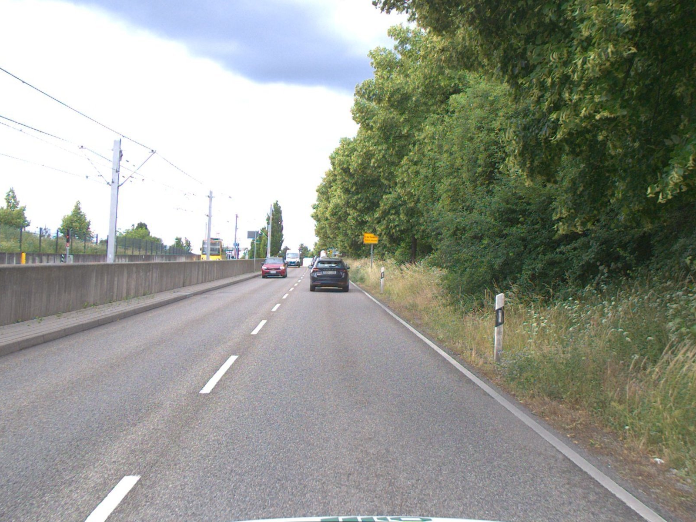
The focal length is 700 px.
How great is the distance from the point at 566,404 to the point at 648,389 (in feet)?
3.14

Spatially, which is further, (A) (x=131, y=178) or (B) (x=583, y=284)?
(A) (x=131, y=178)

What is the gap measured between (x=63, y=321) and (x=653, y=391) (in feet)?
38.3

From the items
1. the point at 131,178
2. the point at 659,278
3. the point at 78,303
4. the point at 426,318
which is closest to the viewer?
the point at 659,278

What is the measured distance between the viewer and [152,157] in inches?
1381

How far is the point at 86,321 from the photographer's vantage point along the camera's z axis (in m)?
14.7

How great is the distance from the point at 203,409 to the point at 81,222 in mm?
65180

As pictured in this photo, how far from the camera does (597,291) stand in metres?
13.9

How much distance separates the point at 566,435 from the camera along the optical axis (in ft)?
21.1

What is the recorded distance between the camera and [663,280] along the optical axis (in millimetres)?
12579

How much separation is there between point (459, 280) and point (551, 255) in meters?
2.68

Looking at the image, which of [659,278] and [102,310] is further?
[102,310]

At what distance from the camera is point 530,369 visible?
8.67 metres

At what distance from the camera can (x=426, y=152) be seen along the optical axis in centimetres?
2040

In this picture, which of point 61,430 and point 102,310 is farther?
point 102,310

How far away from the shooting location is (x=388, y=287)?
103 feet

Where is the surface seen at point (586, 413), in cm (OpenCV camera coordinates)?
(238, 146, 707)

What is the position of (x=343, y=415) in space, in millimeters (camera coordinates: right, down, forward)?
(-45, 1478, 7074)

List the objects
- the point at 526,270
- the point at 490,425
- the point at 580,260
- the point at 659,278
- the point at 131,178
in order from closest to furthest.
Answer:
the point at 490,425, the point at 659,278, the point at 580,260, the point at 526,270, the point at 131,178

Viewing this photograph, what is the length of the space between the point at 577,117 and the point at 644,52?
79 centimetres

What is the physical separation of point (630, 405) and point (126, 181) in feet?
103

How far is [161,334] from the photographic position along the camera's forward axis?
543 inches

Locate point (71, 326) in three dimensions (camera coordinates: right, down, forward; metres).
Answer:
(-5.40, 1.22, 13.71)
